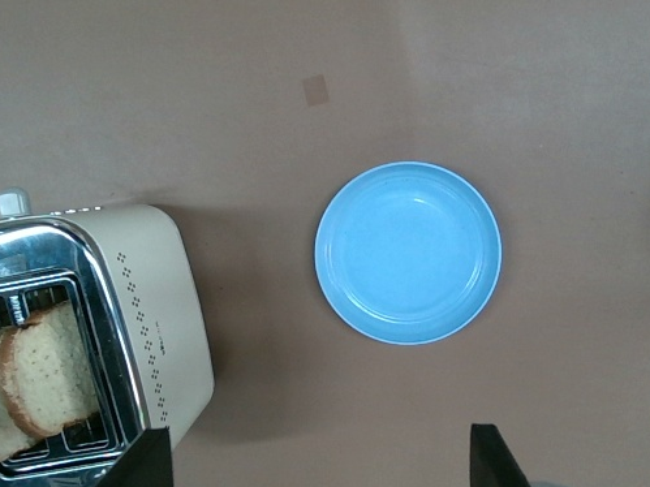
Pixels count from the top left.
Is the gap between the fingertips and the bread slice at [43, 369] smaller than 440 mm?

Yep.

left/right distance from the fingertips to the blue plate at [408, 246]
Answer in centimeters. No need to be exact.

About 7 cm to the right.

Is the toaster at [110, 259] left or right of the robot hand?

From what I can see, left.

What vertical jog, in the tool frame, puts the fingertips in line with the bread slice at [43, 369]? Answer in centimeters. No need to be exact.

Shift 5 cm down.

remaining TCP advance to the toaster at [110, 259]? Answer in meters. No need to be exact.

Approximately 0.25 m.

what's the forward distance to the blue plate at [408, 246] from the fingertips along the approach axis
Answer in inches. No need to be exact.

15 in.

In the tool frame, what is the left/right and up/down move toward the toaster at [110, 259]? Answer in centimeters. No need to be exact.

Move the gripper 19 cm to the left and 3 cm up.

